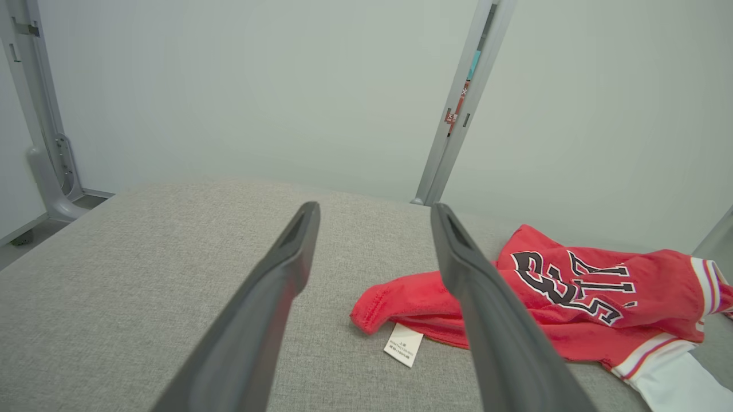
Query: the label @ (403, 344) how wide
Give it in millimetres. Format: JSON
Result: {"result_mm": 25}
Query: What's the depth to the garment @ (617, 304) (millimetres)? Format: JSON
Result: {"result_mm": 278}
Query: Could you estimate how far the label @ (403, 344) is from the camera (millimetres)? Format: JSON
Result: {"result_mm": 236}
